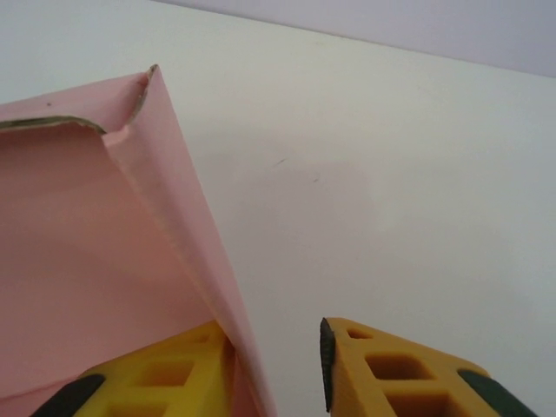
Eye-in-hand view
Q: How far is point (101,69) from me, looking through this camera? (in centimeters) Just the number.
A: 40.0
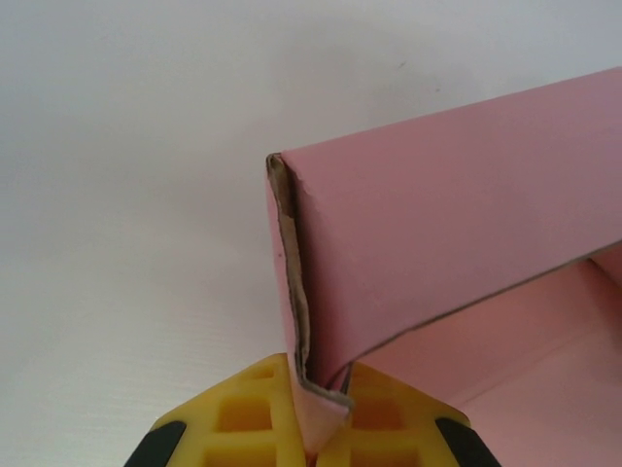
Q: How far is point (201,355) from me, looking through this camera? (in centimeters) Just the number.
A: 24.8
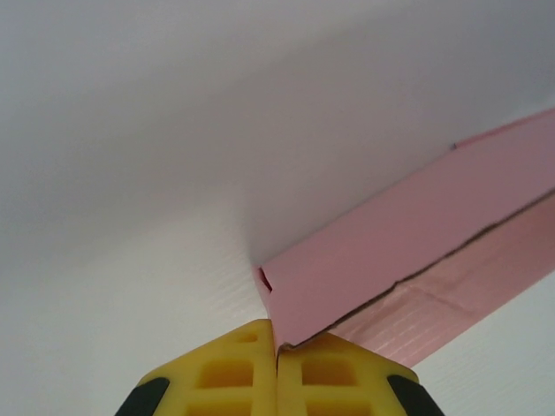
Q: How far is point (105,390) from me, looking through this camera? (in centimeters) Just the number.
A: 20.5
